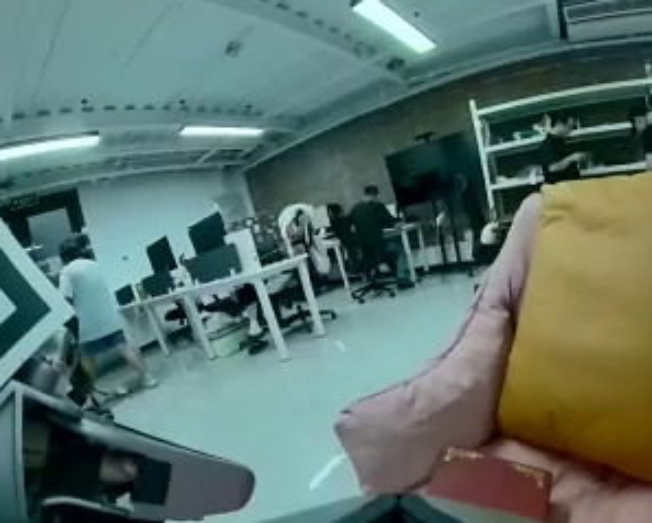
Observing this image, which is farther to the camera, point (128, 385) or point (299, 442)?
point (128, 385)

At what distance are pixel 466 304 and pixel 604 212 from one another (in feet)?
8.144

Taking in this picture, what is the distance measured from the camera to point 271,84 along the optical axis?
4.224 m

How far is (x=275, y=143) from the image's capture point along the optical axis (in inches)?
233.26

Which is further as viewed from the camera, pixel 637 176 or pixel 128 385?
pixel 128 385

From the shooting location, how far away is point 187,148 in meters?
5.012

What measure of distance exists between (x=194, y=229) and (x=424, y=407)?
3035 millimetres

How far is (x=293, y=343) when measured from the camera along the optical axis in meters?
3.049

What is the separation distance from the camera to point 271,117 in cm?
522.8

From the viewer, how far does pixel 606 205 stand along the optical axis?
1.459 ft

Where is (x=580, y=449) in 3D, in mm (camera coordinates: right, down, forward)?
(377, 273, 348)

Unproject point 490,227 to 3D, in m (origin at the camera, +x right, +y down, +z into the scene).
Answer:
(1.378, -0.337, 2.636)

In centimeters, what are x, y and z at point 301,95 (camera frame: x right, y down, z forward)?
(-39.8, -233.6, 472.7)

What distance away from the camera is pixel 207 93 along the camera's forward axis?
4048 mm

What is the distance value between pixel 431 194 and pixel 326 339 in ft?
7.691

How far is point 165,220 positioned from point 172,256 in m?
2.254

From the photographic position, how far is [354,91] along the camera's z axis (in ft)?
15.743

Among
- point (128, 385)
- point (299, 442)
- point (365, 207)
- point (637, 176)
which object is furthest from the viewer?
point (365, 207)

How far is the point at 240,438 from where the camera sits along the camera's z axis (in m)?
1.662

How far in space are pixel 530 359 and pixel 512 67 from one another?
14.725ft

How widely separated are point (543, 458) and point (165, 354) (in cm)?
465.7

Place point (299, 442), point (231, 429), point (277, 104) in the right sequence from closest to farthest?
point (299, 442) → point (231, 429) → point (277, 104)
